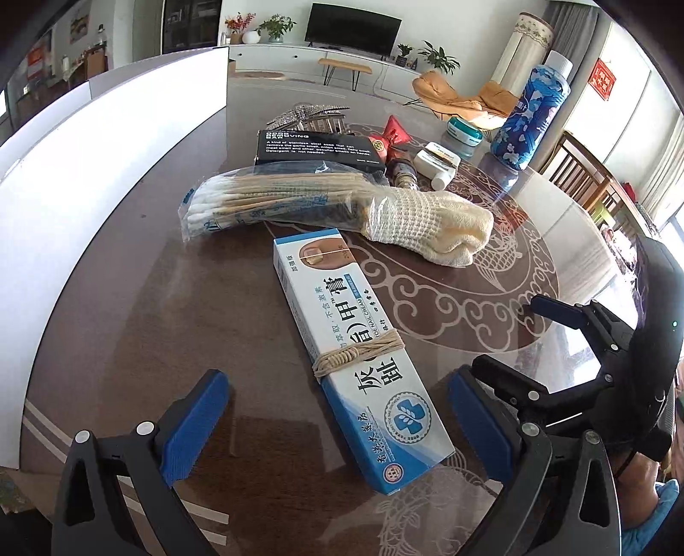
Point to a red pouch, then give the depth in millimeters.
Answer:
[391,139], 260 millimeters

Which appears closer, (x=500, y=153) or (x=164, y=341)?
(x=164, y=341)

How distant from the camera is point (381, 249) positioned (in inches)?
7.43

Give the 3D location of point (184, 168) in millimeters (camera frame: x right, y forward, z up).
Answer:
(-144, 199, 122)

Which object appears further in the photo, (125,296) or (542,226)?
(542,226)

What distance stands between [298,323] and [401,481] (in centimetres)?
9.3

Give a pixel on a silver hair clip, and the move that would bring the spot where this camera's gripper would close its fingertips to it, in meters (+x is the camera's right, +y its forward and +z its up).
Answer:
[311, 115], offset (-0.021, 0.070, 0.202)

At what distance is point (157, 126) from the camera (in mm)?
173

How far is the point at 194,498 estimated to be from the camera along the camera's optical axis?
85 mm

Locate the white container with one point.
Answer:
[77,180]

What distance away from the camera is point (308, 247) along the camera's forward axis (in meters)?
0.14

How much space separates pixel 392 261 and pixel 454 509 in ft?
0.56

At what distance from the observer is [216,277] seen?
0.491 feet

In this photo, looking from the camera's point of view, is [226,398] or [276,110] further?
[276,110]

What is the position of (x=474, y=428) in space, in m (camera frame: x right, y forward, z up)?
(0.052, 0.080, -0.049)

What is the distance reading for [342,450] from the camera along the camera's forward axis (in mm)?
115

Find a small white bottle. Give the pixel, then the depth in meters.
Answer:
[437,164], 0.261 meters

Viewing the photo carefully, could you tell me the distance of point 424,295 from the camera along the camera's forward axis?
0.17m

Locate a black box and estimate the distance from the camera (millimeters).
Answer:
(316, 147), 187 millimeters

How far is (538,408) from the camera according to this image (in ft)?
0.32

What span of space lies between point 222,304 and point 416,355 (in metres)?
0.12

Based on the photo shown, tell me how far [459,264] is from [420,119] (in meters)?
0.40

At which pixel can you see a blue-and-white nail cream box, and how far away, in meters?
(384,421), 0.102 meters
